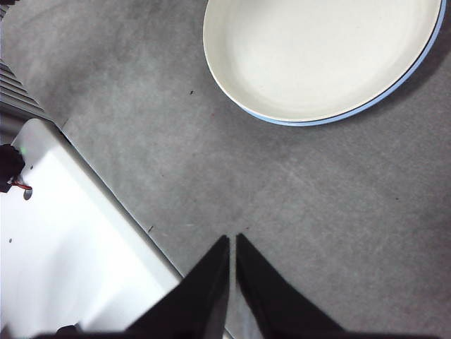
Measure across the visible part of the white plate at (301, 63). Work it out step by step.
Actual size: about 18.7 cm
Opposite edges: (207, 62), (420, 62)
Size in the image = 420 - 207 = 213 px
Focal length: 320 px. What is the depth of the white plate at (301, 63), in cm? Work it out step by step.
Distance from the camera = focal length * actual size / size in the image = 320 * 18.7 / 213 = 28.1 cm
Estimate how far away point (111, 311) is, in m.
0.343
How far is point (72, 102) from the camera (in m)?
0.451
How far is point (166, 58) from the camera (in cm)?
38.8
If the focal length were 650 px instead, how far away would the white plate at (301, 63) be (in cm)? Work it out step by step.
Distance from the camera = focal length * actual size / size in the image = 650 * 18.7 / 213 = 57.1 cm
